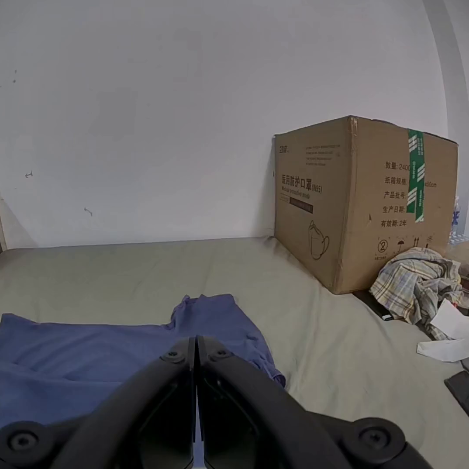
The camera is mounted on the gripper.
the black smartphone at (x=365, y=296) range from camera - 597 mm.
